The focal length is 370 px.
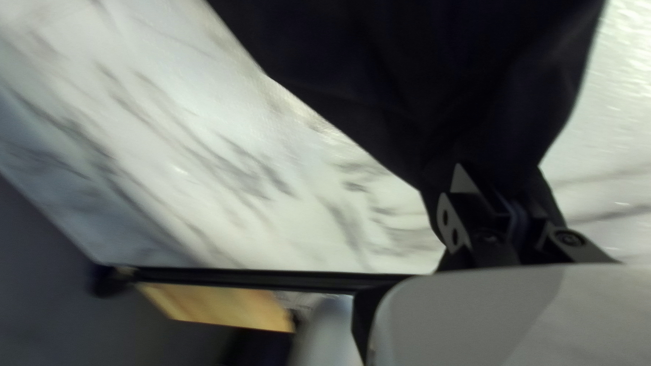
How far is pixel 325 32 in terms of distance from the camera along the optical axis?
0.220 m

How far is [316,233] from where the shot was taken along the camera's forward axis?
37.1 centimetres

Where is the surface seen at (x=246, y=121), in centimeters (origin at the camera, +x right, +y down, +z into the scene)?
(-6.6, -5.8, 30.0)

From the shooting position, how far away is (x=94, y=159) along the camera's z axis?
397 millimetres

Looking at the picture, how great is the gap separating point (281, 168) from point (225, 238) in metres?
0.148

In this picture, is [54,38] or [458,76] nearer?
[458,76]

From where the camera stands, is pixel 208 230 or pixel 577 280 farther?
pixel 208 230

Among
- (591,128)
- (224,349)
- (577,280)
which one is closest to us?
(577,280)

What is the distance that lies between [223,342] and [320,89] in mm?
758

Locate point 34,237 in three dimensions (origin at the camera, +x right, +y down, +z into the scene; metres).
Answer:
(-0.415, 0.064, 0.519)

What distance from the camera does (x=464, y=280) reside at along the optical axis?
0.075 m

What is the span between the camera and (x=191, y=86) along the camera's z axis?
292mm

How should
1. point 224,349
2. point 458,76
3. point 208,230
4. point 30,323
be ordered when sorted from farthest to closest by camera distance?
point 224,349, point 30,323, point 208,230, point 458,76

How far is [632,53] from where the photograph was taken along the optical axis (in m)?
0.191

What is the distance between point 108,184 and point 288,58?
30.6 cm

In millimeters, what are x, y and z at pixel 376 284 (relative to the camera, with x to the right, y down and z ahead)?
(53, 100, 395)

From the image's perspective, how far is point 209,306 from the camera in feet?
1.935

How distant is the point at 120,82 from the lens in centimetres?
31.1

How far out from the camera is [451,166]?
0.178 meters

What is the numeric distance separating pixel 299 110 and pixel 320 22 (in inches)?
2.87

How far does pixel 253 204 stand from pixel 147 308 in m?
0.443

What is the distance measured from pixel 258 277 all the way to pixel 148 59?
271 millimetres

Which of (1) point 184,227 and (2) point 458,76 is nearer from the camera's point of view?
(2) point 458,76
